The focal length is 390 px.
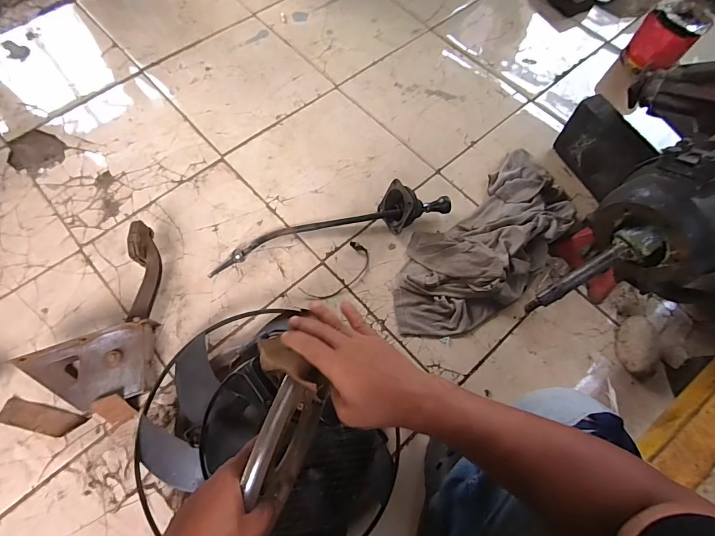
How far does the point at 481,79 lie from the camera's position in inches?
45.75

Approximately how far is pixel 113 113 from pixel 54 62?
25.4 cm

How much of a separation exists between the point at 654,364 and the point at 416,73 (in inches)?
37.32

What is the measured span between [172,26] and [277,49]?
310 millimetres

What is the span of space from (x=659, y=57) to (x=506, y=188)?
67.4 centimetres

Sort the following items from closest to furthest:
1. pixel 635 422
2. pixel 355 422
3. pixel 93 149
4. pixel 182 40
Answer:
pixel 355 422 → pixel 635 422 → pixel 93 149 → pixel 182 40

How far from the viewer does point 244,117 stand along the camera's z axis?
1.06 metres

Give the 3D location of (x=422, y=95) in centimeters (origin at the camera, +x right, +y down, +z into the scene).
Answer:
(18.5, -49.3, 113.5)

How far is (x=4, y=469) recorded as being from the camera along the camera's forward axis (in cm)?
67.2

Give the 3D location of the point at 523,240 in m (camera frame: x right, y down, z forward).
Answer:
(0.374, -0.060, 0.903)

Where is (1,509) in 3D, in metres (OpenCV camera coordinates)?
(-0.625, 0.424, 0.645)

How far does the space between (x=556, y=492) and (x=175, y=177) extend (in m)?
1.00

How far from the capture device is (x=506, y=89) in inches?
47.22

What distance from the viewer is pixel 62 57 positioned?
1.08m

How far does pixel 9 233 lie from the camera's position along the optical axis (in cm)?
87.5

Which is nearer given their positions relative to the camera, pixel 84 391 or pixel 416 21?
pixel 84 391

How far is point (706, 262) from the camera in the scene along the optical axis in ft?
1.95

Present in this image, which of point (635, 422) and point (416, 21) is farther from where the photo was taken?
point (416, 21)

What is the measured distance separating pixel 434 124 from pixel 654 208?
63.9 centimetres

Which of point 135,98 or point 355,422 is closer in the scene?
point 355,422

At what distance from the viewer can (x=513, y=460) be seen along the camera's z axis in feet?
1.06

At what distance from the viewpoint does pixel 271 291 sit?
871mm

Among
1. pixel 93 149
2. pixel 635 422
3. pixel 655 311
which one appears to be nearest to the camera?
pixel 635 422
